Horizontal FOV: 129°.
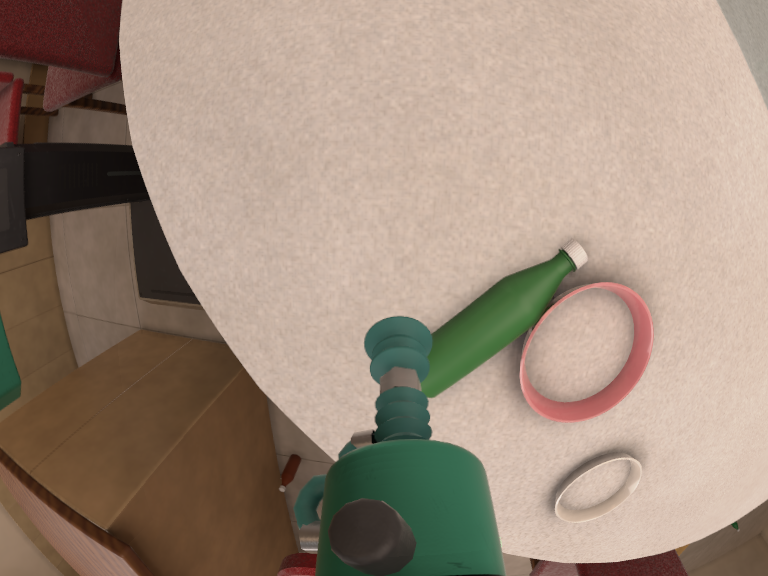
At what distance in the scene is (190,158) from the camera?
317 millimetres

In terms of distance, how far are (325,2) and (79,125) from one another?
1813 millimetres

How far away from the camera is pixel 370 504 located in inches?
1.76

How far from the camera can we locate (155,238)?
38.22 inches

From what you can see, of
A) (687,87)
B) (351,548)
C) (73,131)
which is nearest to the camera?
(351,548)

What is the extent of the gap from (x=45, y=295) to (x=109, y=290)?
1.901ft

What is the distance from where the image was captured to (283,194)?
1.053 feet

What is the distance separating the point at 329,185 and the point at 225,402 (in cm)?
98.8

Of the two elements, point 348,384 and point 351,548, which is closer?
point 351,548

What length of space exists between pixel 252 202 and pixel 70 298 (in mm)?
2014

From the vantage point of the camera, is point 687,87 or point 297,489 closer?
point 687,87

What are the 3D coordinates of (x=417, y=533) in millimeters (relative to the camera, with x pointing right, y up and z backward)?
(6, -42, -48)

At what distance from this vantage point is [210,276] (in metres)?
0.352

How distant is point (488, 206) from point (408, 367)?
0.793 ft

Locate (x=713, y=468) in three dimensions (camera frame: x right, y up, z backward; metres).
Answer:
(0.652, -0.357, -0.380)

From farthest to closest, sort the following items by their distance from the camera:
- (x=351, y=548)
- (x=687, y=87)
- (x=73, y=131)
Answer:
(x=73, y=131), (x=687, y=87), (x=351, y=548)

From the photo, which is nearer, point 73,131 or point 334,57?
point 334,57

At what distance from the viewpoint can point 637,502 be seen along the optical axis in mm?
407

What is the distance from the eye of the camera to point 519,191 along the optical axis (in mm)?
299

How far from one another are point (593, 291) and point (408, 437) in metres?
0.324

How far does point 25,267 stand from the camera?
3.717ft

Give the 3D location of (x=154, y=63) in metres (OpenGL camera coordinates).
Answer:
(-0.279, 0.273, -0.286)

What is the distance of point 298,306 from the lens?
13.90 inches
